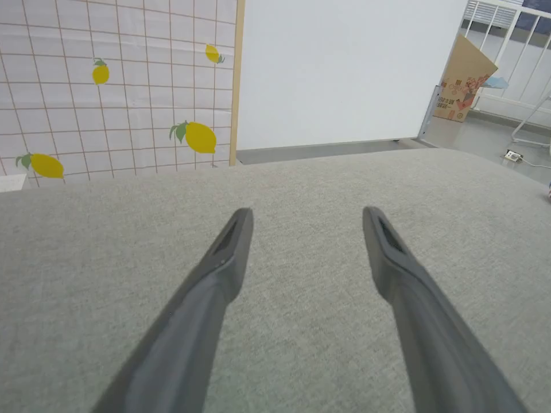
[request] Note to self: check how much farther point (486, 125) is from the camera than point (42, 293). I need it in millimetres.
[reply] 2108 millimetres
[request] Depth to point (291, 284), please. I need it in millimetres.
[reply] 153 millimetres
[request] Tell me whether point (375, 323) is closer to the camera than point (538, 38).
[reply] Yep
